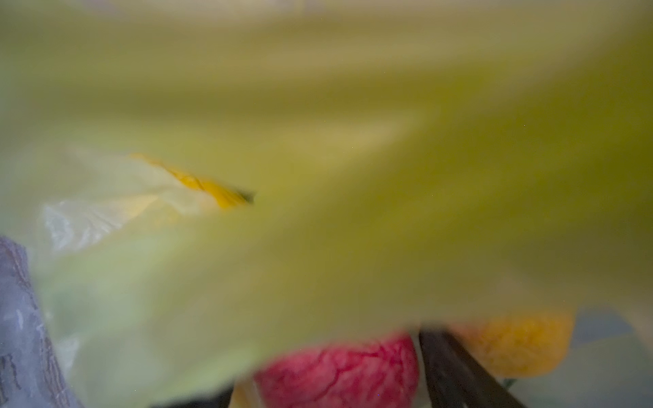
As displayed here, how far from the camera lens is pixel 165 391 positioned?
0.333 feet

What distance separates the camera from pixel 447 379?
0.249 feet

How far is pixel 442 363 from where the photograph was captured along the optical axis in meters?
0.08

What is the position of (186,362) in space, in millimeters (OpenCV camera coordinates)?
(-59, 64, 95)

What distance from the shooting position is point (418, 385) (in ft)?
0.29

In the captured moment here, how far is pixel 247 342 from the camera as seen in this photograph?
3.78 inches

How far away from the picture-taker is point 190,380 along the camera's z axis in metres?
0.06

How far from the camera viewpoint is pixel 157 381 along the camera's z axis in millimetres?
105

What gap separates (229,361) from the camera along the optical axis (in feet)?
0.28

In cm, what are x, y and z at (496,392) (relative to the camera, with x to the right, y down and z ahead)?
(4.3, 4.7, 5.9)

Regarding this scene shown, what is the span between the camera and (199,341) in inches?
3.76
